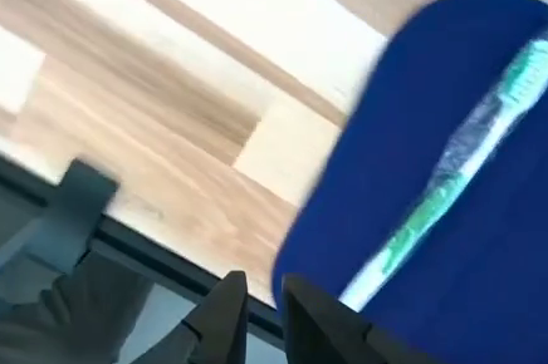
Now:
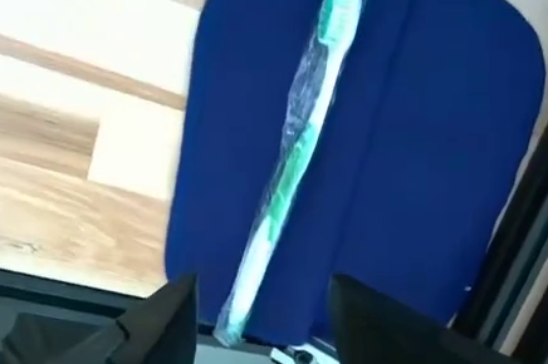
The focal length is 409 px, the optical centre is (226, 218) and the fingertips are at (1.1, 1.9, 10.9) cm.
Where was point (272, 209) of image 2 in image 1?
[395, 243]
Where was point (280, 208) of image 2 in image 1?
[406, 244]
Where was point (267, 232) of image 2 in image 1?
[383, 263]
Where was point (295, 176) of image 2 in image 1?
[430, 218]
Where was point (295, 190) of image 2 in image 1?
[426, 230]
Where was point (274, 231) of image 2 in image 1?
[392, 263]
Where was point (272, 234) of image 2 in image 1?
[388, 265]
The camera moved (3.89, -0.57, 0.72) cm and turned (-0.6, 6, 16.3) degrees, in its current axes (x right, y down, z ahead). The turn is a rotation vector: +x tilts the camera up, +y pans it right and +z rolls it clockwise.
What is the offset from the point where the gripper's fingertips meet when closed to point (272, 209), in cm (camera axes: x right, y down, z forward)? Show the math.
Same point in image 1: (395, 243)
Lens distortion: small
Corrected for the turn = (395, 243) rotated by (0.6, -6, -16.3) degrees = (347, 197)
Shift in x = 347 - 272 = 75 px
Pixels from centre = 347 - 226 = 121 px
Depth = (focal length * move right - pixels from centre * move ahead) / shift = (409 * 3.89 - 121 * 0.72) / 75 = (1591.01 - 87.12) / 75 = 1503.89 / 75 = 20.1 cm
Right of the camera = (x - centre x) * depth / focal length = (272 - 226) * 20.1 / 409 = 2.3 cm
Down from the camera = (y - centre y) * depth / focal length = (209 - 218) * 20.1 / 409 = -0.4 cm
Offset = (right, down, depth) - fingertips = (2.3, -0.4, 20.1) - (1.1, 1.9, 10.9) = (1.2, -2.3, 9.2) cm
If I closed now, would that point be between the fingertips? no
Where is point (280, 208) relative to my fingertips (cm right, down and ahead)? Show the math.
Same point in image 1: (406, 244)
Lens distortion: small
Corrected for the turn = (406, 244) rotated by (0.6, -6, -16.3) degrees = (357, 195)
Shift in x = 357 - 280 = 77 px
Pixels from centre = 357 - 226 = 131 px
Depth = (focal length * move right - pixels from centre * move ahead) / shift = (409 * 3.89 - 131 * 0.72) / 77 = (1591.01 - 94.32) / 77 = 1496.69 / 77 = 19.4 cm
Right of the camera = (x - centre x) * depth / focal length = (280 - 226) * 19.4 / 409 = 2.6 cm
Down from the camera = (y - centre y) * depth / focal length = (208 - 218) * 19.4 / 409 = -0.5 cm
Offset = (right, down, depth) - fingertips = (2.6, -0.5, 19.4) - (1.1, 1.9, 10.9) = (1.5, -2.4, 8.5) cm
If I closed now, would that point be between the fingertips? no
